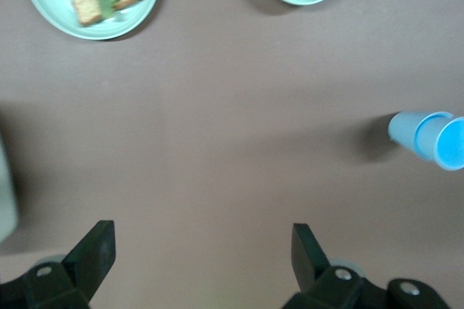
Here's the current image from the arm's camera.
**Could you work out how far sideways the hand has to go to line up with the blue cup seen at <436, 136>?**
312 mm to the right

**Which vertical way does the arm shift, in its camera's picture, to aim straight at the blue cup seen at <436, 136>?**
Up

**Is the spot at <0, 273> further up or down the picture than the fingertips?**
Down

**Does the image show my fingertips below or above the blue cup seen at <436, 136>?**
Below

